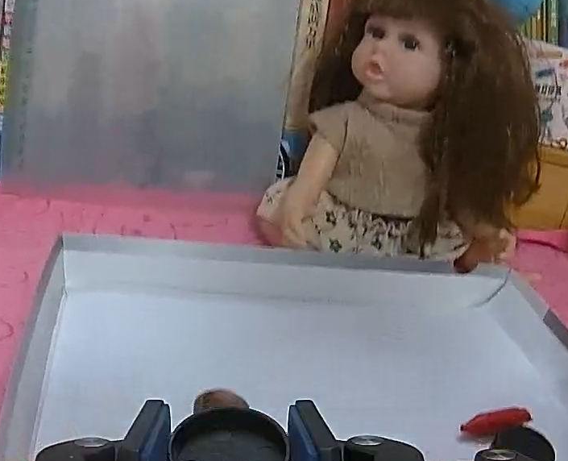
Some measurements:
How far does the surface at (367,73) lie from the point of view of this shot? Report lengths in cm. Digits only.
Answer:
40.8
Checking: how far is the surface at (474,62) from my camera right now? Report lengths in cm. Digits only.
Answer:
38.3
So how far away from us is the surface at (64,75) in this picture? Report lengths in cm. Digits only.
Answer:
45.1
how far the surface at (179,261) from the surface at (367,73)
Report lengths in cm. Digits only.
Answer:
18.4
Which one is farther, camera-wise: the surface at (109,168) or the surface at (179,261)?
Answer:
surface at (109,168)
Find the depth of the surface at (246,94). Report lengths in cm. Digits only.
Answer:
48.5
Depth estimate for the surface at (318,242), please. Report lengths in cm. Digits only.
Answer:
43.4
